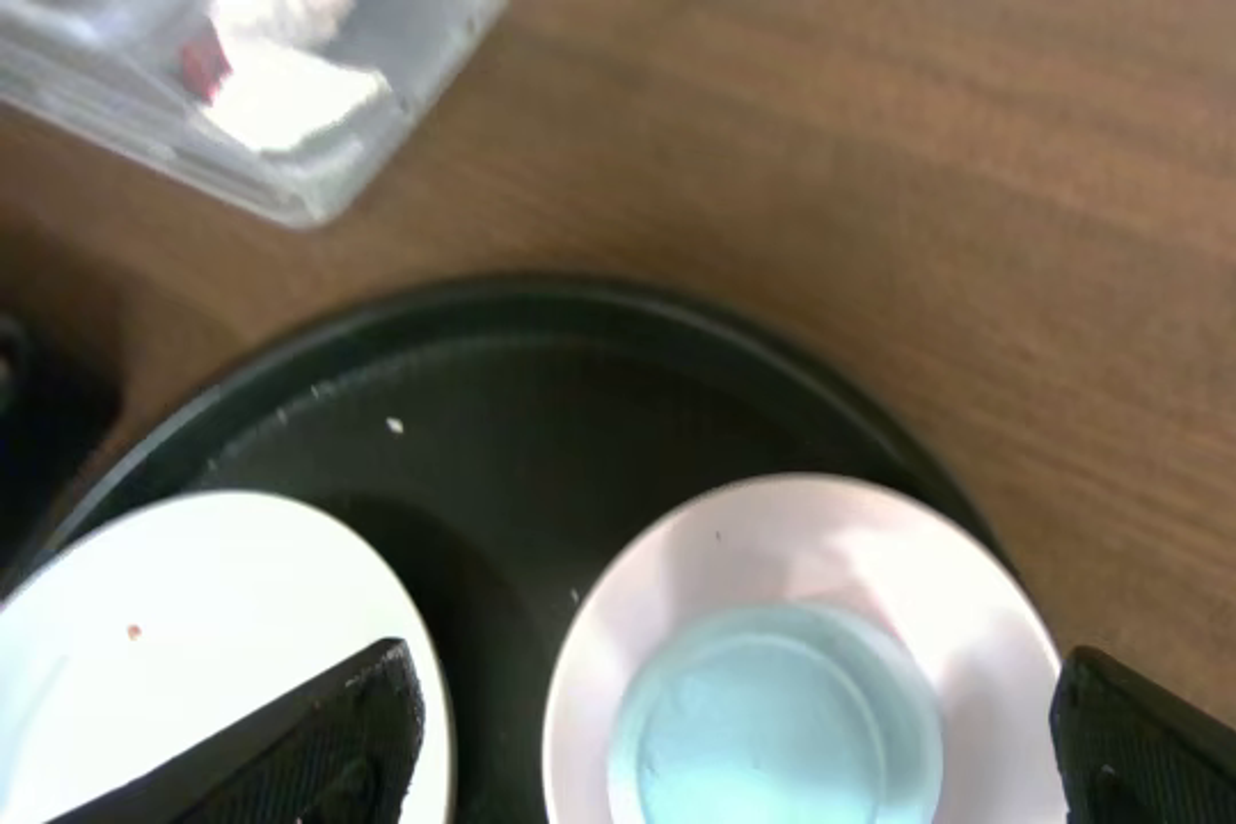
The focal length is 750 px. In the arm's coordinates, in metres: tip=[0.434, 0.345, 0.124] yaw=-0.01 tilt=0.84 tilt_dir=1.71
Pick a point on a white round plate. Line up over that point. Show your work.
White round plate: at (220, 593)
Going straight down, the gripper lands at: (803, 707)
Gap right in the picture: about -0.202 m
Gap up in the picture: about 0.035 m
Picture right, in the arm's axes = (cos(yaw), sin(yaw)) = (cos(-0.01), sin(-0.01)) = (1.000, -0.010)
Picture up, in the arm's axes = (-sin(yaw), cos(yaw)) = (0.010, 1.000)
Move = gap right * picture right + gap up * picture up = -0.202 * (1.000, -0.010) + 0.035 * (0.010, 1.000) = (-0.202, 0.037) m
New position = tip + move = (0.434, 0.345) + (-0.202, 0.037) = (0.232, 0.382) m
Distance to move = sqrt((-0.202)^2 + 0.037^2) = 0.205 m
Already lined up (within 0.02 m)? 0.205 >= 0.02, so no
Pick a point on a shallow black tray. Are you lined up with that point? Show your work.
Shallow black tray: at (587, 399)
Going straight down, the gripper lands at: (803, 707)
Gap right in the picture: about -0.073 m
Gap up in the picture: about 0.101 m
Picture right, in the arm's axes = (cos(yaw), sin(yaw)) = (cos(-0.01), sin(-0.01)) = (1.000, -0.010)
Picture up, in the arm's axes = (-sin(yaw), cos(yaw)) = (0.010, 1.000)
Move = gap right * picture right + gap up * picture up = -0.073 * (1.000, -0.010) + 0.101 * (0.010, 1.000) = (-0.072, 0.102) m
New position = tip + move = (0.434, 0.345) + (-0.072, 0.102) = (0.362, 0.447) m
Distance to move = sqrt((-0.072)^2 + 0.102^2) = 0.125 m
Lined up (within 0.02 m)? 0.125 >= 0.02, so no
